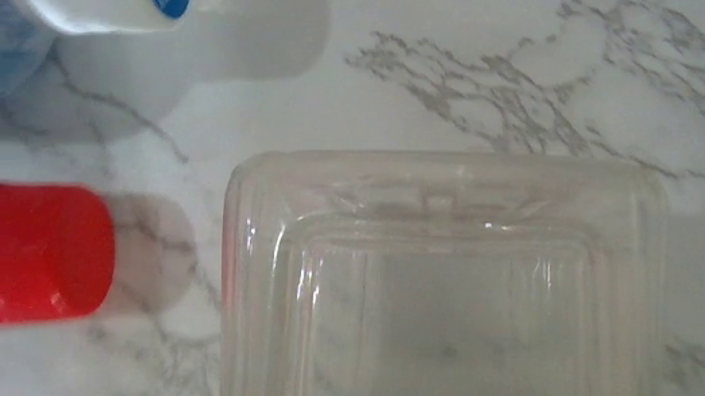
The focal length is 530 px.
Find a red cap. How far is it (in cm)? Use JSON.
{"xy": [47, 253], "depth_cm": 10.3}
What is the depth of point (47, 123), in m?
0.13
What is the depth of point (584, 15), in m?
0.14
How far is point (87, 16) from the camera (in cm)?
9.7
